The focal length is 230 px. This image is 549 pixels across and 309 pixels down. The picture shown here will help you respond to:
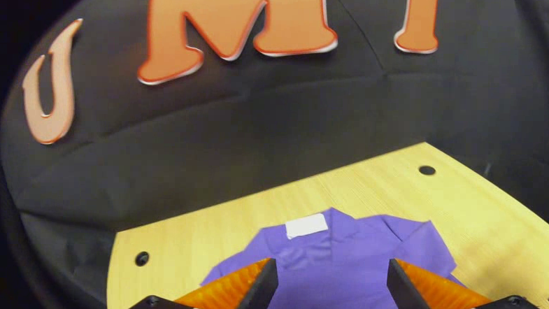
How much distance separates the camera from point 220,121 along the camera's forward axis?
0.49 meters

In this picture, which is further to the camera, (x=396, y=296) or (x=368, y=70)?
(x=368, y=70)

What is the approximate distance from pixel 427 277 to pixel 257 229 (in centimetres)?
49.2

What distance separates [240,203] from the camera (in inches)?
25.20

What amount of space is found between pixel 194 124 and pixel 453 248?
2.109 ft

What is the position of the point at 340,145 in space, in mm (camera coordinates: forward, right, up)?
(609, 183, 32)

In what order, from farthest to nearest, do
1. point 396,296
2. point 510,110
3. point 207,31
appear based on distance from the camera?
point 510,110, point 207,31, point 396,296

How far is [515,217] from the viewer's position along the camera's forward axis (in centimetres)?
29.5

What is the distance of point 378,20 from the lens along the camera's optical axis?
38.7cm

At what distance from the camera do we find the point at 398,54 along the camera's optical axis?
1.485 ft

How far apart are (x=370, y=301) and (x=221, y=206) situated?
49.8cm

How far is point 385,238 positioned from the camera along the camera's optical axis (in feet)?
1.32

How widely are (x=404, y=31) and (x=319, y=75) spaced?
10.28 inches

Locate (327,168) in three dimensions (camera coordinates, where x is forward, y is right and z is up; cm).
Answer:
(65.9, 15.9, -4.9)

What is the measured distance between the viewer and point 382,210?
0.49 m

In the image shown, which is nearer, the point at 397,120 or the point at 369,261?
the point at 369,261

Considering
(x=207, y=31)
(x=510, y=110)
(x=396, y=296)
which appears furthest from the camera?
(x=510, y=110)

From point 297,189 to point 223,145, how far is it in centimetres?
26.2

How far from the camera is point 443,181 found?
0.51m

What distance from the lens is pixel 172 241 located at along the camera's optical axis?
22.08 inches

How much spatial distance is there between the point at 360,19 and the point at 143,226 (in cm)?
89.7

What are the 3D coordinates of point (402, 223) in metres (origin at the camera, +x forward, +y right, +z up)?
(0.425, 0.286, -0.177)

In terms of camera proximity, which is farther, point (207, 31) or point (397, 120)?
point (397, 120)
